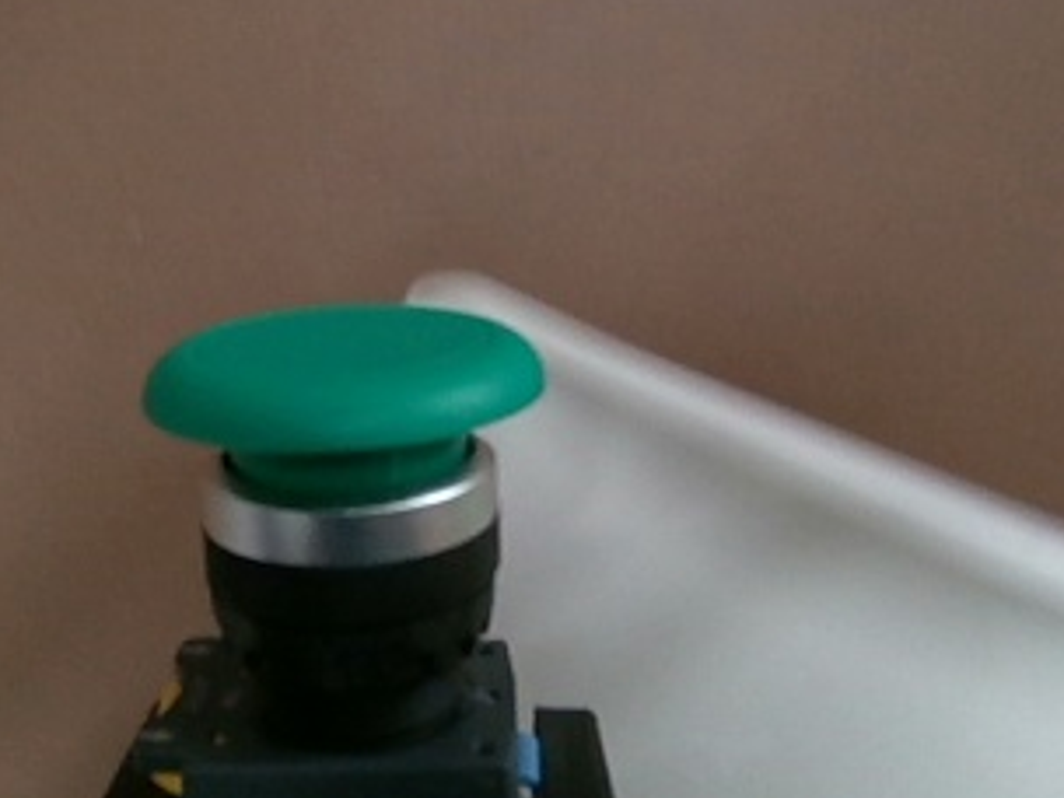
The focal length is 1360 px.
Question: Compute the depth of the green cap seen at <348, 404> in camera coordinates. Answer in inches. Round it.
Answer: 5 inches.

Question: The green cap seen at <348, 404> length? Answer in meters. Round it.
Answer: 0.04 meters.

